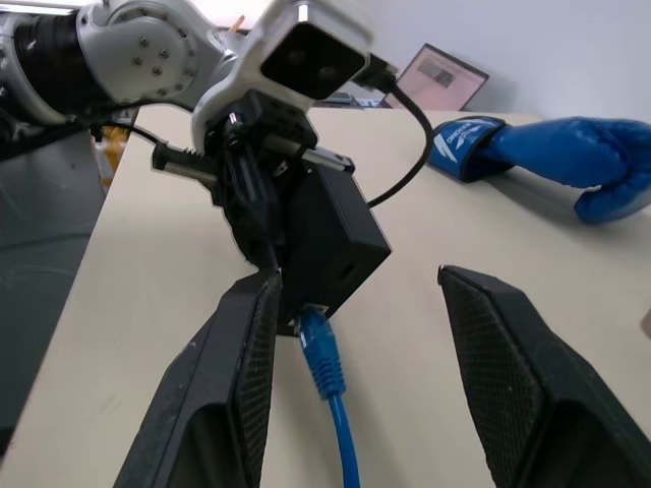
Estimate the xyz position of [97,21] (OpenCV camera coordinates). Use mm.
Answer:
(-125, -123, 222)

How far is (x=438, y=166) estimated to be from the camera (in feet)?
1.863

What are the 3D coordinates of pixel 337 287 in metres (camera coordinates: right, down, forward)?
(0.007, 0.019, 0.171)

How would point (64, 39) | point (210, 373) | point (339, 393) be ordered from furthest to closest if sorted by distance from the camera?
point (64, 39) → point (339, 393) → point (210, 373)

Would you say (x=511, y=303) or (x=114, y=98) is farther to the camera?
(x=114, y=98)

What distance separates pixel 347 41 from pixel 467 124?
1.390 ft

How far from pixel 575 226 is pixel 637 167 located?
0.089 m

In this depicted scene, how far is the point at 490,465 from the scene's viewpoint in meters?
0.075

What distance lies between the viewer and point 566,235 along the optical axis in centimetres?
46.9

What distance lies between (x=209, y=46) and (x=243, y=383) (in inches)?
9.19

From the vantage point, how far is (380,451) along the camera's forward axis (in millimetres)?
224

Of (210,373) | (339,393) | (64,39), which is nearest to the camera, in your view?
(210,373)

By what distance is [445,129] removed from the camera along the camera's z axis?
1.822 ft

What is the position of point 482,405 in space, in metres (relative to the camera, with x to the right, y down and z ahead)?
(0.031, 0.032, 0.078)

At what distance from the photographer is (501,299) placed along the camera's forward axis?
76mm

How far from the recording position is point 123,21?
22.2 cm

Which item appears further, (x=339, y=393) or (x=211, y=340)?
(x=339, y=393)

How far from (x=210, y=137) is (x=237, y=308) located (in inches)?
6.71

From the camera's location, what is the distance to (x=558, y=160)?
18.13 inches

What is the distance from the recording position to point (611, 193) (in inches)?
18.02

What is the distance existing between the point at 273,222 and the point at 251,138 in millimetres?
50

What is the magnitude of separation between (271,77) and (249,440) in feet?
0.545

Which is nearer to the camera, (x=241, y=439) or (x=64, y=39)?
(x=241, y=439)
